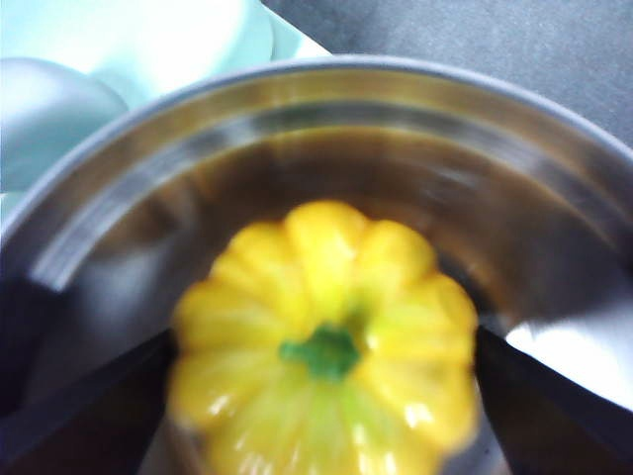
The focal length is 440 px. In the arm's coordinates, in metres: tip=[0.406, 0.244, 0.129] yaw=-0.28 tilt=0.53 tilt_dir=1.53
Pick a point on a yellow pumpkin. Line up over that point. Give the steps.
Yellow pumpkin: at (326, 341)
Where the gripper would land: (327, 343)
Error right in the image ≈ 0.004 m
Error up in the image ≈ 0.003 m
Image right, in the arm's axes = (cos(yaw), sin(yaw)) = (cos(-0.28), sin(-0.28)) = (0.961, -0.276)
Image up, in the arm's axes = (-sin(yaw), cos(yaw)) = (0.276, 0.961)
Move = error right × image right + error up × image up = 0.004 × (0.961, -0.276) + 0.003 × (0.276, 0.961) = (0.005, 0.002) m
New position = tip + move = (0.406, 0.244) + (0.005, 0.002) = (0.411, 0.246) m
Length of the move = √(0.005² + 0.002²) = 0.005 m
Already lined up (within 0.02 m)? 0.005 < 0.02, so yes
